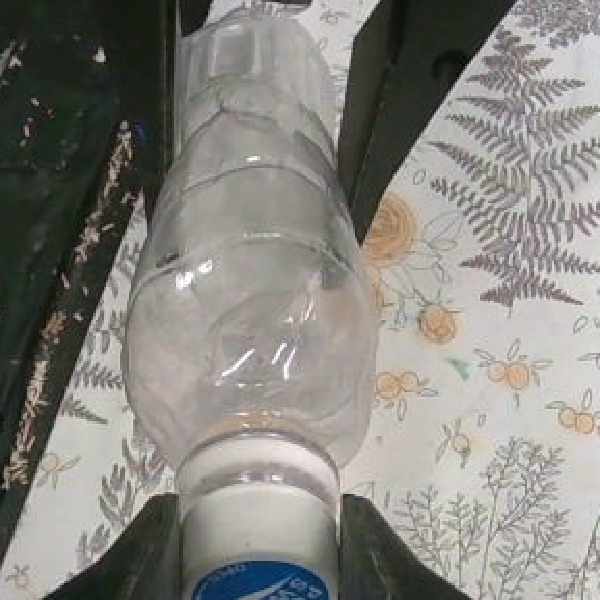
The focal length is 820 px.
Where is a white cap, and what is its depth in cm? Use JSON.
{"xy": [260, 495], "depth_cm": 14.0}
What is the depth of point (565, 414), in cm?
37.4
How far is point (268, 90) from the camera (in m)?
0.215
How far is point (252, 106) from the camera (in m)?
0.207
